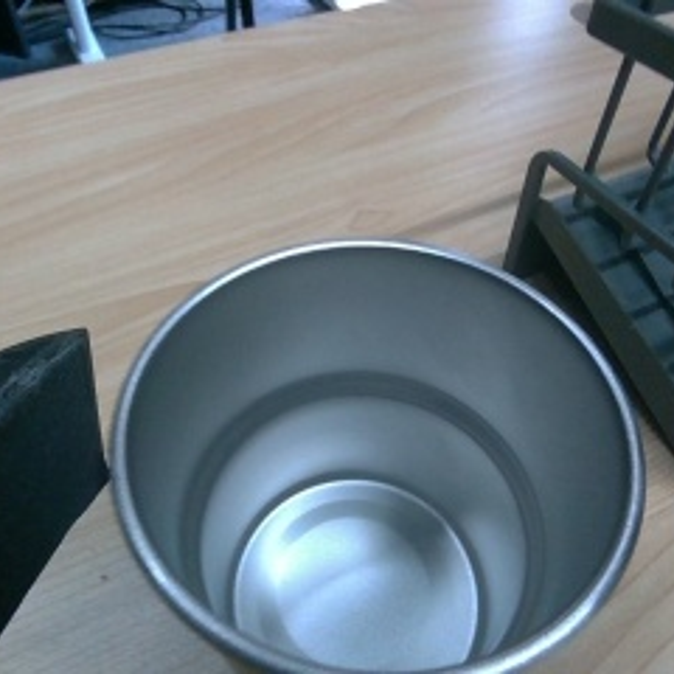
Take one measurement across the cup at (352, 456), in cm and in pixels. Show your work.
True span ~ 7.2 cm
Endpoints: (113, 456), (641, 456)
Apparent span = 641 - 113 = 528 px
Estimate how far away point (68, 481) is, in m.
0.078
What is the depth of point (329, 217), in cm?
25.4
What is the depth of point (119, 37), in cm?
169.6
